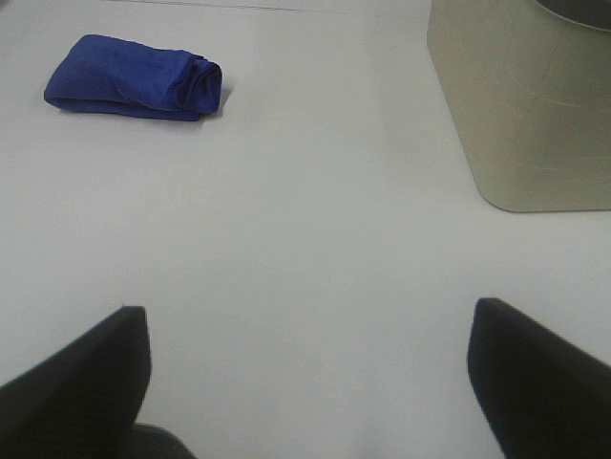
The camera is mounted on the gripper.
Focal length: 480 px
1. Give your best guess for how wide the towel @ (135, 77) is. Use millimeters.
81
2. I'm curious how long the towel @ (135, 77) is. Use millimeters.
180
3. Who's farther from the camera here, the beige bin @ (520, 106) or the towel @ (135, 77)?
towel
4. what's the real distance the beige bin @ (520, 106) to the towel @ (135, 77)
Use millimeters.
370
